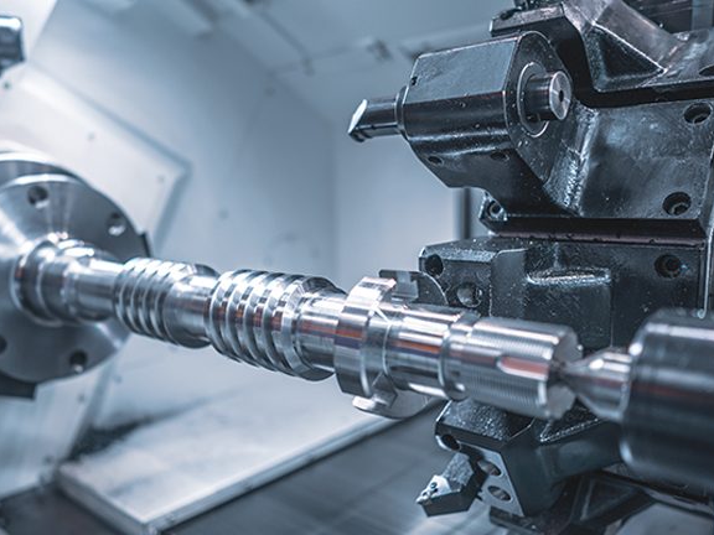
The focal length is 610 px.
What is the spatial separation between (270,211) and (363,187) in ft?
1.05

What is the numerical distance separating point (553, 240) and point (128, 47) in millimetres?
1206

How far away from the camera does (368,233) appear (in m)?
1.97

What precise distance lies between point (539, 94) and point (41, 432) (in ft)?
4.05

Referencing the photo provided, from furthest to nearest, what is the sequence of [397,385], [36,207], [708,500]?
[36,207] → [708,500] → [397,385]

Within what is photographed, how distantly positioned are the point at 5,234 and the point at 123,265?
28 cm

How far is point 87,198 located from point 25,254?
0.16 m

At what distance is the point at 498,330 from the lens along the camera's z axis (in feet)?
1.39

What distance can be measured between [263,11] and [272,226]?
607 mm

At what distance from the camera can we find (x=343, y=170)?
6.57ft

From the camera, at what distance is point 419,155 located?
63 cm

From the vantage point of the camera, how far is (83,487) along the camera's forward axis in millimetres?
1226

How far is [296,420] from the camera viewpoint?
5.16ft

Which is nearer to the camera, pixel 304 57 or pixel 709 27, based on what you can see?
pixel 709 27

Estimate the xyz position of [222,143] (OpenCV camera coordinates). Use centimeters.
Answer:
(-38, -35, 167)

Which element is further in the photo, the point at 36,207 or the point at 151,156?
the point at 151,156

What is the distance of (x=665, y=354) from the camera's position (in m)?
0.35

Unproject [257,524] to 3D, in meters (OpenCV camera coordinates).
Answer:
(-0.19, 0.49, 1.14)

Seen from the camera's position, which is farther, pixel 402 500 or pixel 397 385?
pixel 402 500

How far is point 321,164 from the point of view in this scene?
1.99 m

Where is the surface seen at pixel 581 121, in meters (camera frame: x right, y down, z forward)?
(0.23, -0.15, 0.65)

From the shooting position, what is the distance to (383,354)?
0.49 meters

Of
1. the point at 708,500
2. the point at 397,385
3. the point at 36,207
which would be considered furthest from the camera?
the point at 36,207
